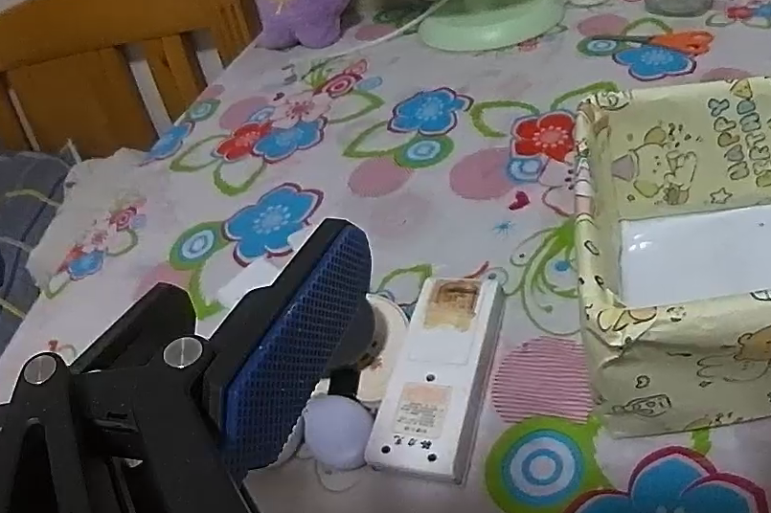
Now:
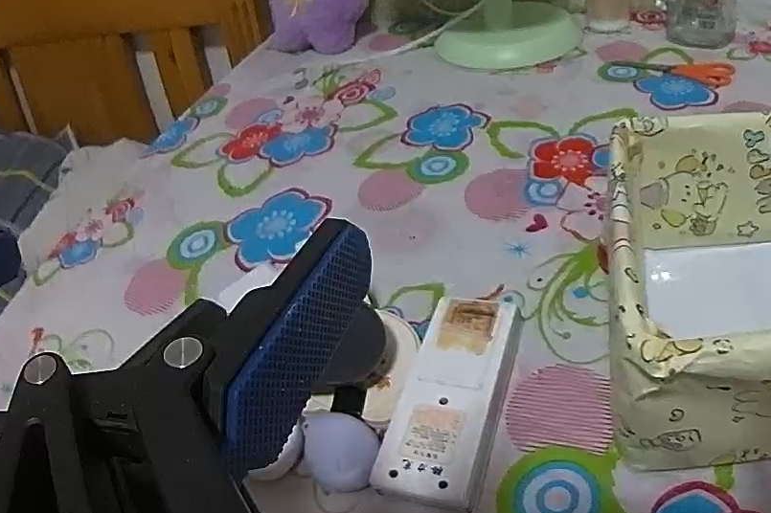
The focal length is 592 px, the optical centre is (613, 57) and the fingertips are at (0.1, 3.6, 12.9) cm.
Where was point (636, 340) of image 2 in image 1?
[593, 310]
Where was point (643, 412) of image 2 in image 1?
[610, 379]
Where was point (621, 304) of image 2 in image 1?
[581, 276]
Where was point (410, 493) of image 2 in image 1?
[402, 467]
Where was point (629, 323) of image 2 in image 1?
[587, 295]
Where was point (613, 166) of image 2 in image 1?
[579, 141]
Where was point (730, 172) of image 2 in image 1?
[698, 141]
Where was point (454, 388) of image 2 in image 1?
[441, 365]
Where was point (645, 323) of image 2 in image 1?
[603, 294]
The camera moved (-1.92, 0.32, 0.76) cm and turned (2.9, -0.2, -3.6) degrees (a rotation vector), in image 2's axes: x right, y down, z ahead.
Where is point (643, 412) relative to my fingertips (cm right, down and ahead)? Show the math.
Match in image 1: (610, 379)
Lens distortion: too large to triangulate
Estimated depth ≈ 18.4 cm
Right of the camera ≈ 1.1 cm
Down from the camera ≈ 12.7 cm
Offset = (right, down, depth) − fingertips = (1.1, 12.7, 18.4) − (0.1, 3.6, 12.9) = (1.0, 9.1, 5.5) cm
If I closed now, would that point be between the fingertips? no
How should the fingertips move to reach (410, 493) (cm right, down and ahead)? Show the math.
Match in image 1: (402, 467)
Lens distortion: too large to triangulate
Estimated depth ≈ 18.5 cm
Right of the camera ≈ -8.4 cm
Down from the camera ≈ 18.1 cm
Offset = (right, down, depth) − fingertips = (-8.4, 18.1, 18.5) − (0.1, 3.6, 12.9) = (-8.5, 14.5, 5.6) cm
If I closed now, would that point be between the fingertips? no
